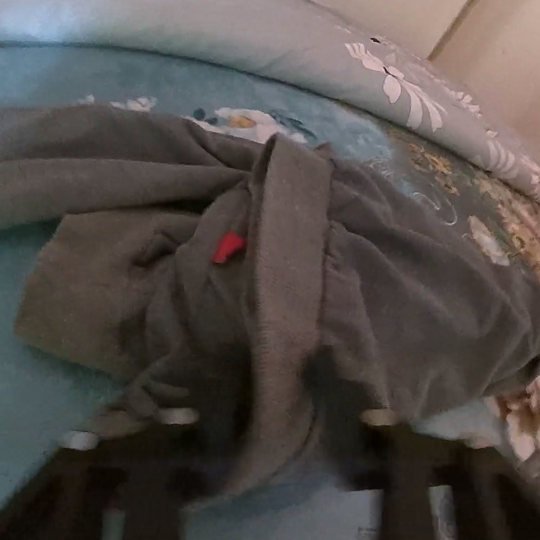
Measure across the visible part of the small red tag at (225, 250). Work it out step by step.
Real size ~ 1.7 cm
Endpoints: (212, 263), (240, 236)
Size in pixels = sqrt((240 - 212)**2 + (263 - 236)**2) = 39 px
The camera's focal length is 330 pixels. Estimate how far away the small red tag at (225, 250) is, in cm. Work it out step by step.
Distance = focal length * real size / size in pixels = 330 * 1.7 / 39 = 14.4 cm
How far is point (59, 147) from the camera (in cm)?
18.0
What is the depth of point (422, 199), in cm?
35.7
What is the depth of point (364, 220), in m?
0.18
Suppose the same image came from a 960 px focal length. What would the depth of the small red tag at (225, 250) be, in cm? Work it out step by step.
Distance = focal length * real size / size in pixels = 960 * 1.7 / 39 = 41.8 cm
